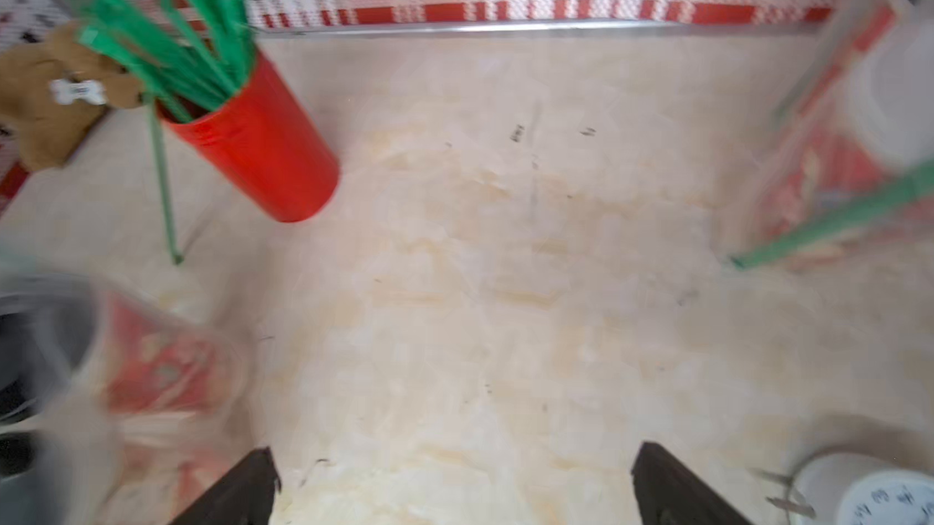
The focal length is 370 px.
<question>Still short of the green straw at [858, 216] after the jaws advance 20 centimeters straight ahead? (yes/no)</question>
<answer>no</answer>
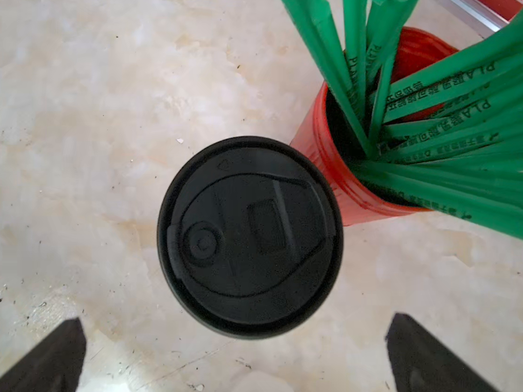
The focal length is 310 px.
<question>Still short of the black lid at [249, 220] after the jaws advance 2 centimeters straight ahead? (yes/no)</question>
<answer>yes</answer>
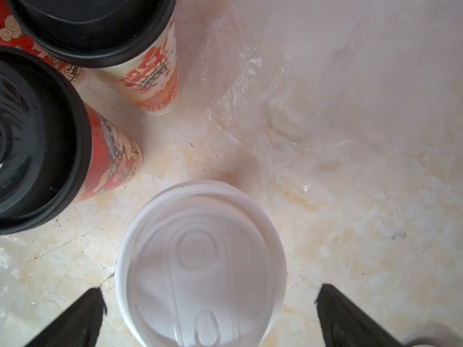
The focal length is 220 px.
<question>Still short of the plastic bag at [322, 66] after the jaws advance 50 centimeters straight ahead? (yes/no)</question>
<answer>no</answer>
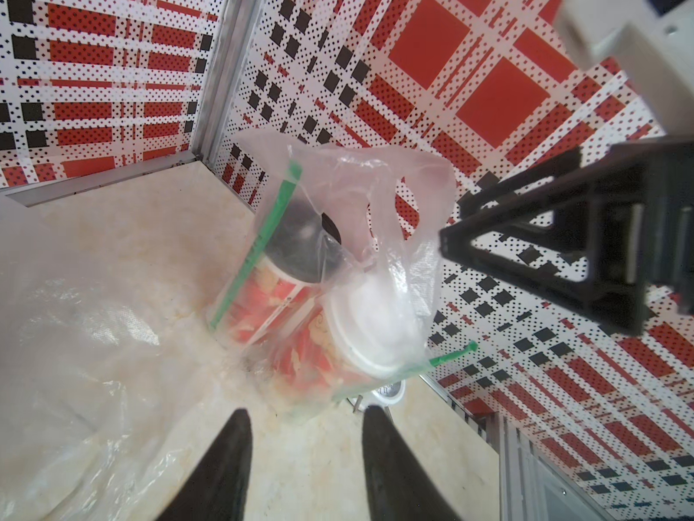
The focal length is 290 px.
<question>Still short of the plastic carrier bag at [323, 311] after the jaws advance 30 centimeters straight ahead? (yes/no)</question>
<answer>no</answer>
